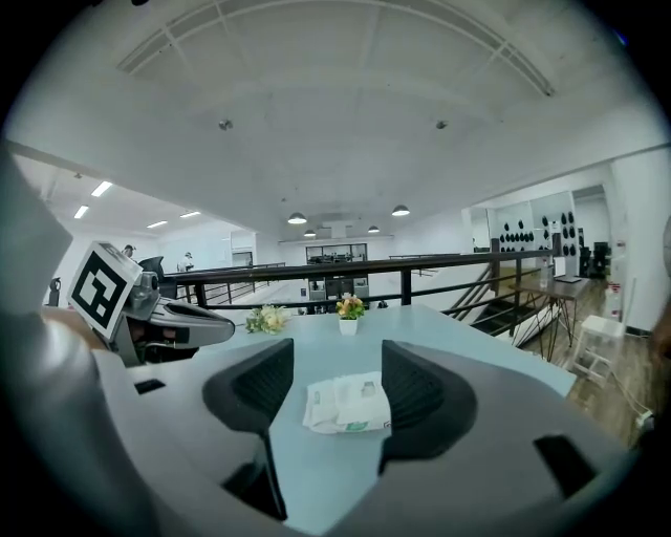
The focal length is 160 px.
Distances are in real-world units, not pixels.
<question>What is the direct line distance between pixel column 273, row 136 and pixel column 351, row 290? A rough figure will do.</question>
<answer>Estimated: 7.1 m.</answer>
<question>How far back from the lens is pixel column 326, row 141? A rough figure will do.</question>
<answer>It's roughly 2.7 m from the lens.</answer>
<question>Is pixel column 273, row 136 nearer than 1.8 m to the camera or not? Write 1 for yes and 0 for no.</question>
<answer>0</answer>
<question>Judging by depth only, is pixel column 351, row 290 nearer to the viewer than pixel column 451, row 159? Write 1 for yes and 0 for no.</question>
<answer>0</answer>
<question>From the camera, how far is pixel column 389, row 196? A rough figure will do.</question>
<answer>Depth: 5.2 m.</answer>
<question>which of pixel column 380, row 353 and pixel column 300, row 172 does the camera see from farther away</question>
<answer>Pixel column 300, row 172 is the farther one.</answer>
